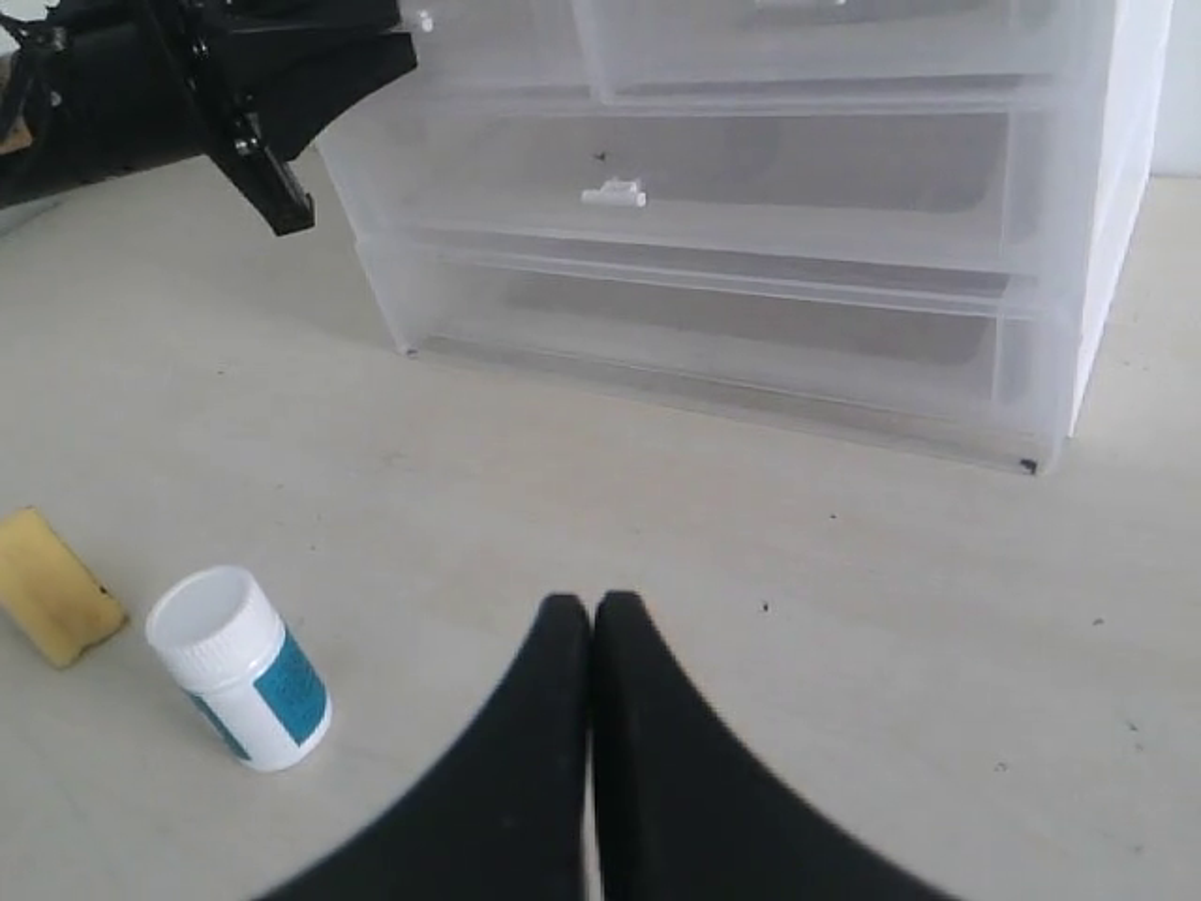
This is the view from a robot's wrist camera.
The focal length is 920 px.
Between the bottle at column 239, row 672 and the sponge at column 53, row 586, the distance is 0.152 metres.
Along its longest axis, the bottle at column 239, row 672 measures 0.076 metres.
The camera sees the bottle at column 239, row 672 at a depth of 0.296 metres.
